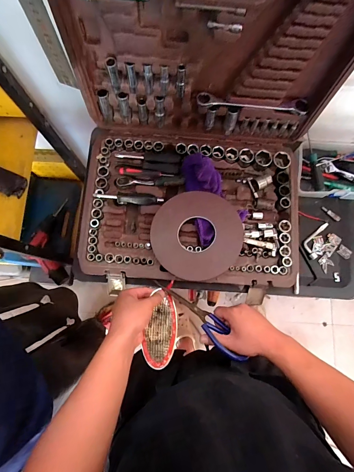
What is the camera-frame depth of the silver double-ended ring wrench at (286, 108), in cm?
54.0
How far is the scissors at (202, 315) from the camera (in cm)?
52.5
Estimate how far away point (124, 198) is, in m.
0.569
